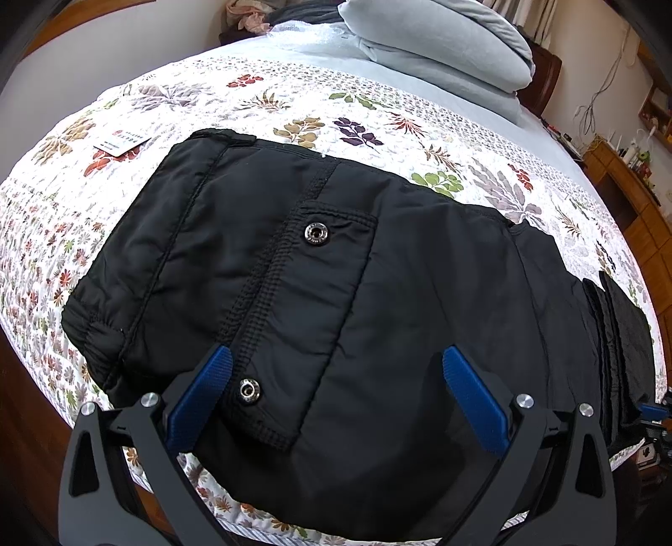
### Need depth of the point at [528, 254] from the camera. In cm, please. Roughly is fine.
About 17 cm.

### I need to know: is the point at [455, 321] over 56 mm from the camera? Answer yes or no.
yes

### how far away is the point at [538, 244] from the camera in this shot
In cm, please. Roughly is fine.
The depth is 18 cm.

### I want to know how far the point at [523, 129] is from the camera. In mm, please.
Roughly 696 mm.

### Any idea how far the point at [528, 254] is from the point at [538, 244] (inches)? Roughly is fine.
Close to 1 in.

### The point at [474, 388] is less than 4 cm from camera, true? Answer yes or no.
no

